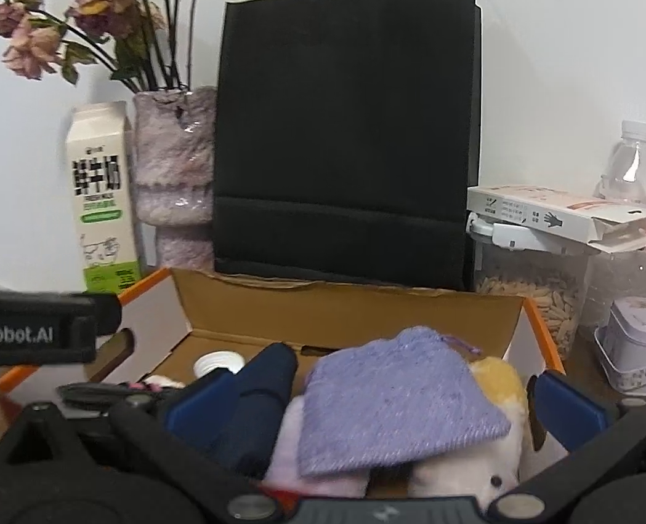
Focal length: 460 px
direct distance pixel (169, 207)–pixel (397, 122) (millimetres)	255
pixel (169, 207) distance to camera (millimetres)	465
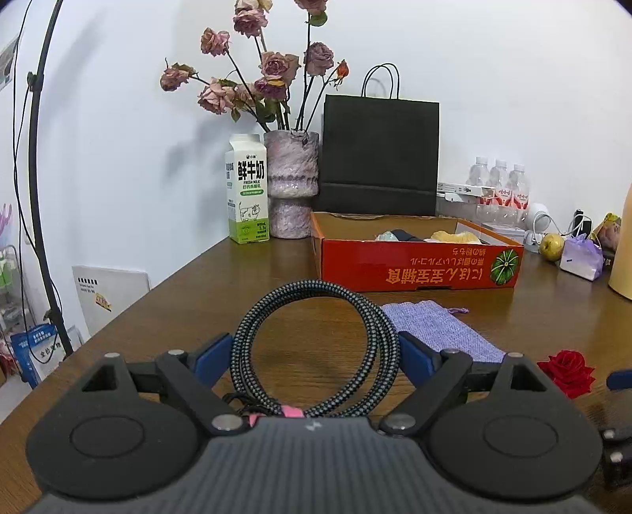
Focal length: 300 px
direct distance pixel (418, 176)–pixel (446, 295) (millimetres)	309
pixel (418, 176) distance to camera (millimetres)	580
